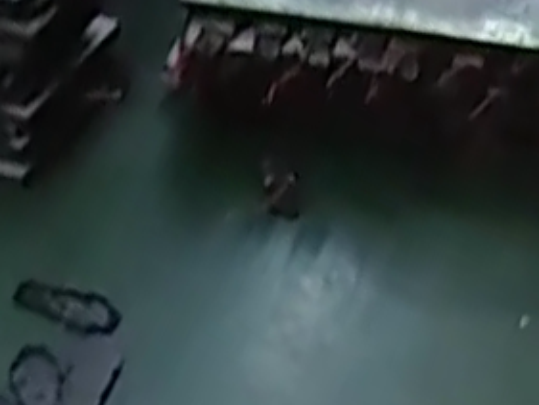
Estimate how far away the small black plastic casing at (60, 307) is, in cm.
40.8
